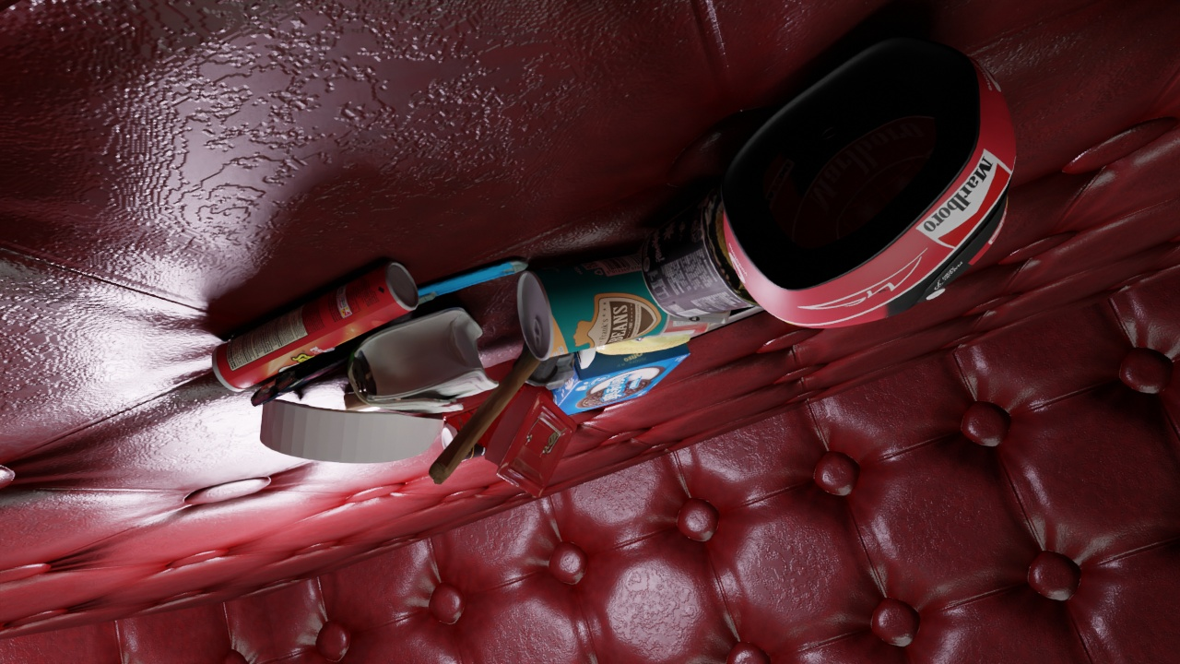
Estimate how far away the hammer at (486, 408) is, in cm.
94.1
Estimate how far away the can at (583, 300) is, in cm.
94.9
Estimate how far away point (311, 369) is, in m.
0.913
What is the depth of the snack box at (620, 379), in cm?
140.7
